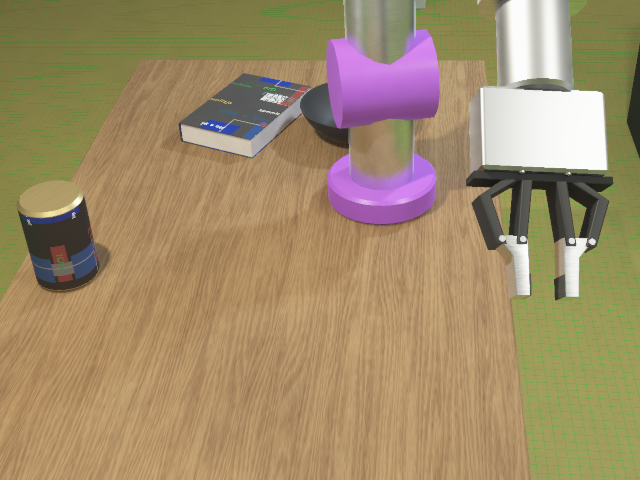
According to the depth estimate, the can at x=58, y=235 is 104.4 cm from the camera.
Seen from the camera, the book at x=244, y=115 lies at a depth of 136.2 cm.
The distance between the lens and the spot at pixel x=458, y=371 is 95.7 cm.
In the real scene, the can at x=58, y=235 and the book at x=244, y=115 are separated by 40.5 cm, point to point.
